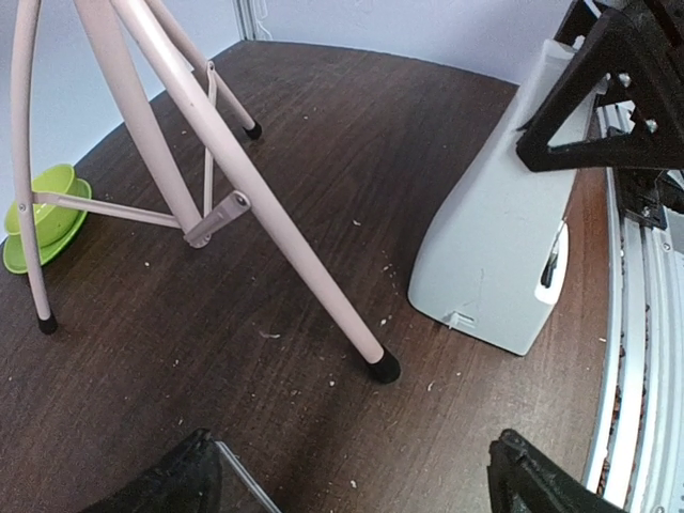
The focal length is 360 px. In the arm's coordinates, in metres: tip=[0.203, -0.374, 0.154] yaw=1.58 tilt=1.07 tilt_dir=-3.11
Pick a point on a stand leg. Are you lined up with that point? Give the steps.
Stand leg: at (136, 15)
Where the gripper would land if lowered vertically: (362, 480)
Offset right in the image ≈ -0.090 m
Offset up in the image ≈ 0.138 m
Image right, in the arm's axes = (cos(yaw), sin(yaw)) = (cos(1.58), sin(1.58)) = (-0.009, 1.000)
Image up, in the arm's axes = (-sin(yaw), cos(yaw)) = (-1.000, -0.009)
Move = offset right · image right + offset up · image up = -0.090 · (-0.009, 1.000) + 0.138 · (-1.000, -0.009) = (-0.137, -0.091) m
Goal = tip + move = (0.203, -0.374) + (-0.137, -0.091) = (0.066, -0.465) m
Length of the move = √((-0.137)² + (-0.091)²) = 0.164 m
Lined up (within 0.02 m)? 0.164 ≥ 0.02, so no
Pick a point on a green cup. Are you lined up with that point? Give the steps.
Green cup: at (53, 219)
Where the gripper would land if lowered vertically: (362, 480)
Offset right in the image ≈ -0.328 m
Offset up in the image ≈ 0.204 m
Image right, in the arm's axes = (cos(yaw), sin(yaw)) = (cos(1.58), sin(1.58)) = (-0.009, 1.000)
Image up, in the arm's axes = (-sin(yaw), cos(yaw)) = (-1.000, -0.009)
Move = offset right · image right + offset up · image up = -0.328 · (-0.009, 1.000) + 0.204 · (-1.000, -0.009) = (-0.201, -0.330) m
Goal = tip + move = (0.203, -0.374) + (-0.201, -0.330) = (0.002, -0.704) m
Length of the move = √((-0.201)² + (-0.330)²) = 0.386 m
Lined up (within 0.02 m)? 0.386 ≥ 0.02, so no
